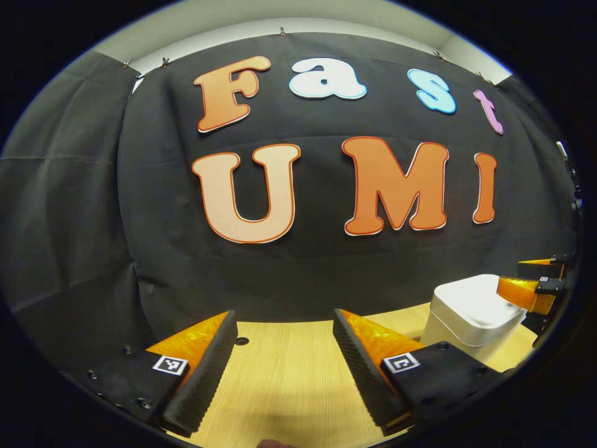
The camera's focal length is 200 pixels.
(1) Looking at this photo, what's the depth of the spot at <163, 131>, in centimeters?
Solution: 47.9 cm
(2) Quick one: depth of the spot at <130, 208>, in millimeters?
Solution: 431 mm
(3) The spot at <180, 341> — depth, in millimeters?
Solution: 80 mm
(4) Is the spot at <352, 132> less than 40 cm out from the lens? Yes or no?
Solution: no
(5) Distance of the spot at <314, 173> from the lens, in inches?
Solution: 20.2 in
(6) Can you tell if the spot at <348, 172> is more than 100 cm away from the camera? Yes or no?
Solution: no
